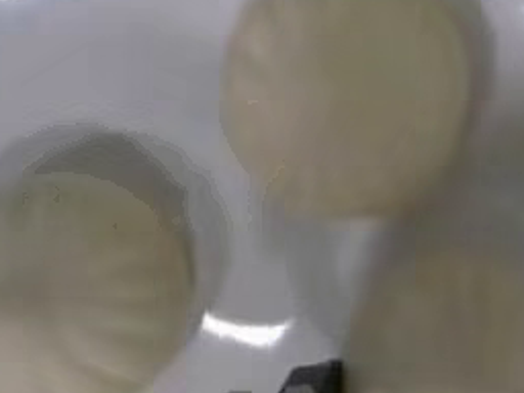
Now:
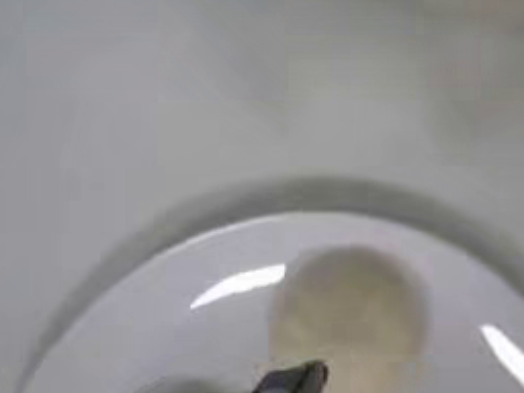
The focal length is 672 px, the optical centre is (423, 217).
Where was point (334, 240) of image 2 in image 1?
out of view
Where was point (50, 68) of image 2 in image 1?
out of view
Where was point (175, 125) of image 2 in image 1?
out of view
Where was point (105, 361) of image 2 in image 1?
out of view
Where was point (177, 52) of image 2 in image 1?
out of view
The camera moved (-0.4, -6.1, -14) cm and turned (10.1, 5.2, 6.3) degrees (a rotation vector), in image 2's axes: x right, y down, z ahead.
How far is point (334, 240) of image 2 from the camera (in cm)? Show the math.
In image 1: out of view, so can't triangulate
Estimated depth ≈ 36.4 cm
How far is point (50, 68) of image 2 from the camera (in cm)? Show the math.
In image 1: out of view, so can't triangulate
Estimated depth ≈ 37.4 cm
